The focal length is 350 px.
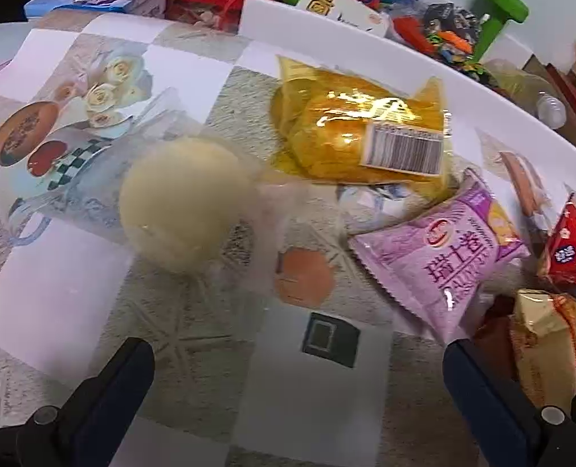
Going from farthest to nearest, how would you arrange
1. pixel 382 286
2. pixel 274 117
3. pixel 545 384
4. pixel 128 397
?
pixel 274 117
pixel 382 286
pixel 545 384
pixel 128 397

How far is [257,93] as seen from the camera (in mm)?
199

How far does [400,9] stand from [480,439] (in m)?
0.48

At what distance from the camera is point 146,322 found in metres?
0.13

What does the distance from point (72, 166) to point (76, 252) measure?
0.05 m

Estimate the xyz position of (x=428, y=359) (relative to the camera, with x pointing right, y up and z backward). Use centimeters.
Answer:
(6.8, -6.1, -15.2)

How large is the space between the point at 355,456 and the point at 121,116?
209 millimetres

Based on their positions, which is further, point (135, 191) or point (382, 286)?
point (382, 286)

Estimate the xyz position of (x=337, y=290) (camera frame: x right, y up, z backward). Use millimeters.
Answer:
(23, -26, -160)

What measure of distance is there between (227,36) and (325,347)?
210 millimetres

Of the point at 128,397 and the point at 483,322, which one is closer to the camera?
the point at 128,397

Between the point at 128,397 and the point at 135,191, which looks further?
the point at 135,191

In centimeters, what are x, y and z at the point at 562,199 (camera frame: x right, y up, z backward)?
(24.5, 3.3, -24.2)

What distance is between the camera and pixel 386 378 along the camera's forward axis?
0.14m

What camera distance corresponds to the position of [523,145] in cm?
26.6

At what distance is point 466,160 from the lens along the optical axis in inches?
8.63

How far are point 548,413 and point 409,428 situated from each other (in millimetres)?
84

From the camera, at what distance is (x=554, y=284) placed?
0.17m

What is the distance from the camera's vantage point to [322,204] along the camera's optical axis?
0.18m

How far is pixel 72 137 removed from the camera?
0.17 metres

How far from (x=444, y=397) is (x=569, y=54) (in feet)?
2.06

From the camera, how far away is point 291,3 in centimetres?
34.9

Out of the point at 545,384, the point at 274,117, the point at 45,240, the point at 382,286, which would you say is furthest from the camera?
the point at 274,117
